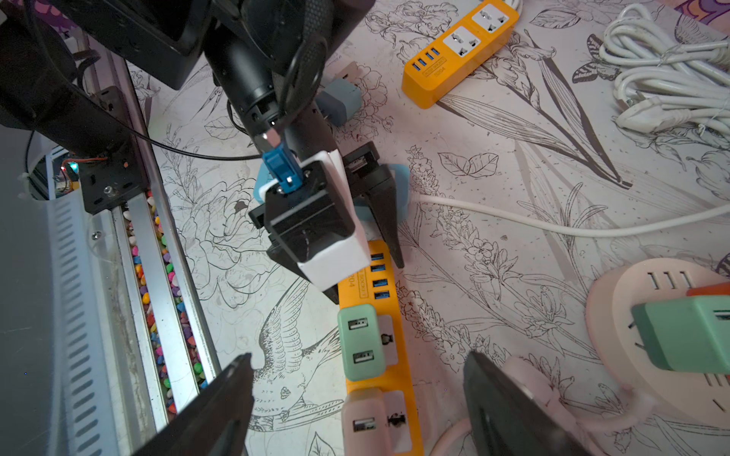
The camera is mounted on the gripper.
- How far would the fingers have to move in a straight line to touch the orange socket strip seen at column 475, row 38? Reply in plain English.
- Straight-line range from the fingertips to the orange socket strip seen at column 475, row 38: 37.0 centimetres.
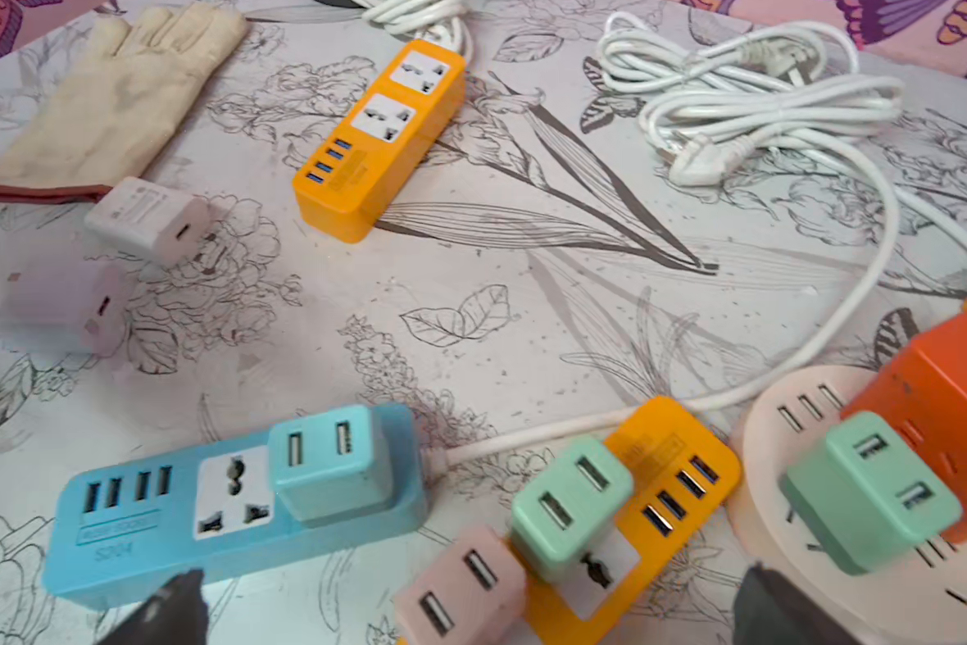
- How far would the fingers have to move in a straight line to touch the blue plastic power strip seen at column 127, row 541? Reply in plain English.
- Straight-line range from the fingertips to the blue plastic power strip seen at column 127, row 541: 20.6 centimetres.
